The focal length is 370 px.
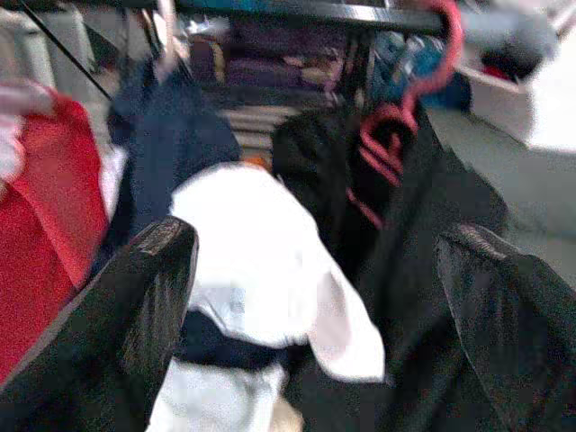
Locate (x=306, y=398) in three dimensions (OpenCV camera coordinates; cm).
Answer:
(1.5, 15.6, 30.6)

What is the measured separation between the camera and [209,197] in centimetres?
23.2

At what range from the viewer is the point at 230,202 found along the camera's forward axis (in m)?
0.23

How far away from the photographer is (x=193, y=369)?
0.27m

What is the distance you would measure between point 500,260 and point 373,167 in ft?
0.81

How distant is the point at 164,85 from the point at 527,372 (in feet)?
0.76

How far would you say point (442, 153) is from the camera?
24.3 centimetres

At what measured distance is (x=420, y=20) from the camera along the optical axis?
231 mm

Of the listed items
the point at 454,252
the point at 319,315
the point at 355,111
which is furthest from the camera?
the point at 355,111

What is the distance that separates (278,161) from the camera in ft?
1.22

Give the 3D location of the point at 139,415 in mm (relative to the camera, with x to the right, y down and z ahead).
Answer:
(-28, 38, 68)

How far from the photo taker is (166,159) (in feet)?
0.79

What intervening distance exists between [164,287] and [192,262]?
0.065 feet

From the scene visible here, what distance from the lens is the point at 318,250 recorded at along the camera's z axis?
21.5cm

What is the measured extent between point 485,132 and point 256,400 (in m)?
0.84

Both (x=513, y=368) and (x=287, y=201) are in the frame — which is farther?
(x=287, y=201)

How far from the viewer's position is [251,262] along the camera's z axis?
0.22 meters

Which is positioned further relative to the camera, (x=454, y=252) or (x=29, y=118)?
(x=29, y=118)

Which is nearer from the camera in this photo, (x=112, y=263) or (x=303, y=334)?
(x=112, y=263)

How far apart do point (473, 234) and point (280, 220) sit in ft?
0.45

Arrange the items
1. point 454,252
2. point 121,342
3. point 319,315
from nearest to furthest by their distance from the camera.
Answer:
point 121,342, point 454,252, point 319,315

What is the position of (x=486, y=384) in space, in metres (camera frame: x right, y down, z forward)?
(0.045, 0.039, 0.082)

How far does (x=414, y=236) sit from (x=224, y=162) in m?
0.14
